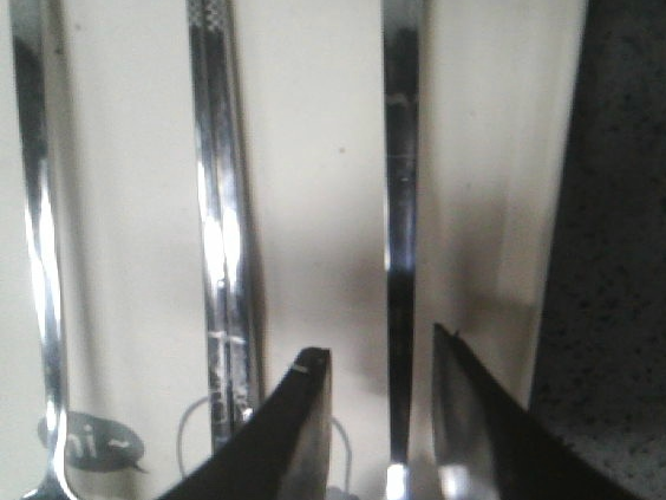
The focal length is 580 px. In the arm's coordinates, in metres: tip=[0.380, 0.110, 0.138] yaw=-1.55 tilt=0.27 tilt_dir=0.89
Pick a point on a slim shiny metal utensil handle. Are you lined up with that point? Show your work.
Slim shiny metal utensil handle: pixel (397, 214)
Going straight down, the gripper lands at: (406, 348)
Gap right in the picture ≈ -0.001 m
Gap up in the picture ≈ 0.032 m
Picture right, in the arm's axes = (cos(yaw), sin(yaw)) = (cos(-1.55), sin(-1.55)) = (0.021, -1.000)
Picture up, in the arm's axes = (-sin(yaw), cos(yaw)) = (1.000, 0.021)
Move = gap right × picture right + gap up × picture up = -0.001 × (0.021, -1.000) + 0.032 × (1.000, 0.021) = (0.032, 0.002) m
Goal = tip + move = (0.380, 0.110) + (0.032, 0.002) = (0.412, 0.112) m
Distance to move = √(0.032² + 0.002²) = 0.032 m
Lined up (within 0.02 m)? 0.032 ≥ 0.02, so no
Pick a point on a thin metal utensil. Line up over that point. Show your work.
Thin metal utensil: pixel (234, 370)
Going straight down, the gripper lands at: (406, 348)
Gap right in the picture ≈ -0.044 m
Gap up in the picture ≈ -0.008 m
Picture right, in the arm's axes = (cos(yaw), sin(yaw)) = (cos(-1.55), sin(-1.55)) = (0.021, -1.000)
Picture up, in the arm's axes = (-sin(yaw), cos(yaw)) = (1.000, 0.021)
Move = gap right × picture right + gap up × picture up = -0.044 × (0.021, -1.000) + (-0.008) × (1.000, 0.021) = (-0.009, 0.044) m
Goal = tip + move = (0.380, 0.110) + (-0.009, 0.044) = (0.371, 0.154) m
Distance to move = √((-0.009)² + 0.044²) = 0.045 m
Lined up to begin with (within 0.02 m)? 0.045 ≥ 0.02, so no
